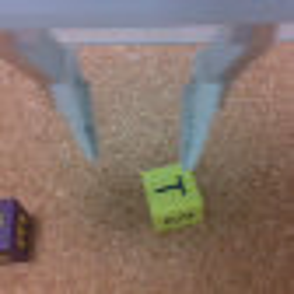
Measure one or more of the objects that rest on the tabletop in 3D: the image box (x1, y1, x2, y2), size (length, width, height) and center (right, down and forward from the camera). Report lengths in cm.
- yellow-green letter cube: [144, 164, 203, 231]; [4.2, 3.7, 3.6]; [2.1, 3.8, 26.7] cm

